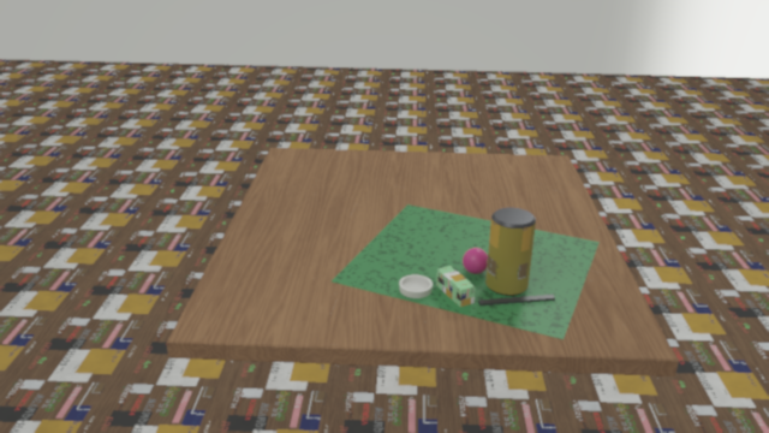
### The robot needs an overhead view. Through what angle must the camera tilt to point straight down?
64°

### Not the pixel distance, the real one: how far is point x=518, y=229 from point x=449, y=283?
0.132 m

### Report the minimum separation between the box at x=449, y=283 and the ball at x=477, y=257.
0.033 m

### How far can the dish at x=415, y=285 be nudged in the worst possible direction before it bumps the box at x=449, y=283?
0.010 m

